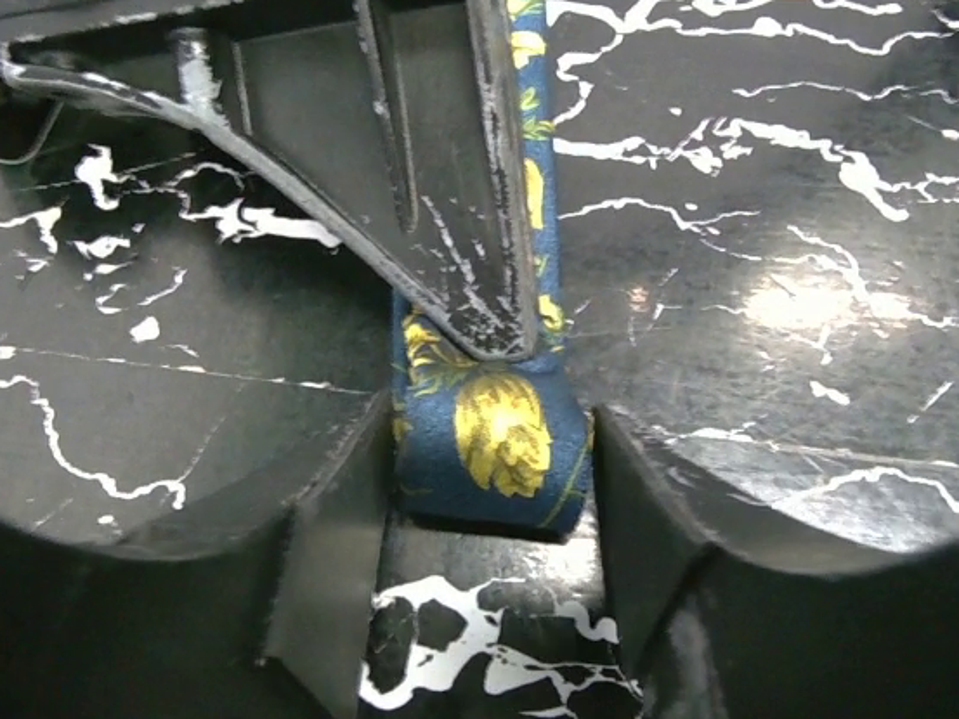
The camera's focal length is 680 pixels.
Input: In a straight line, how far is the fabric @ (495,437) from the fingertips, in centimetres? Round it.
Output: 2
